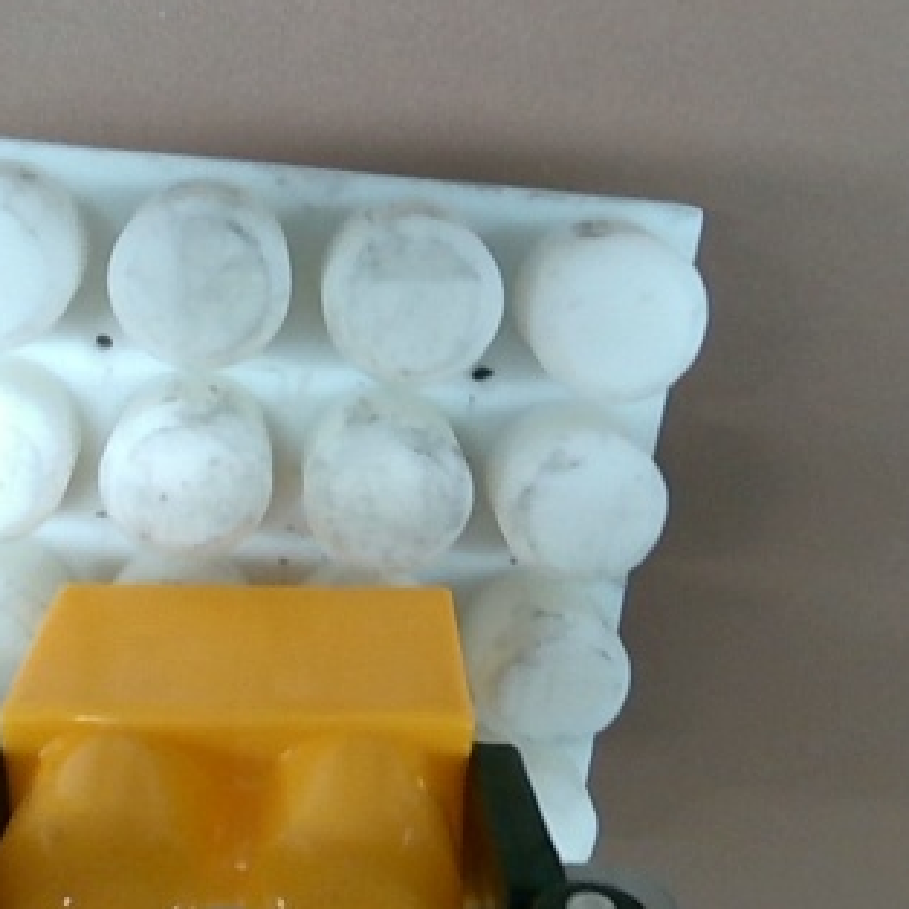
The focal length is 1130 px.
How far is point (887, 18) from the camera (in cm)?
18.4
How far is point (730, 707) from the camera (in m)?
0.223
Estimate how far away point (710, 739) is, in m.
0.225
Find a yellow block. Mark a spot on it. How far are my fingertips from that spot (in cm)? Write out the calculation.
Where the fingertips would meet: at (236, 795), depth ≈ 16.4 cm
Yellow block: at (218, 748), depth ≈ 14.1 cm
Ahead = object depth − fingertip depth = 14.1 − 16.4 = -2.3 cm
Right of the fingertips ≈ -0.1 cm
Down from the fingertips ≈ -1.5 cm
Total distance = √(ahead² + right² + down²) = √((-2.3)² + (-0.1)² + (-1.5)²) = 2.7 cm
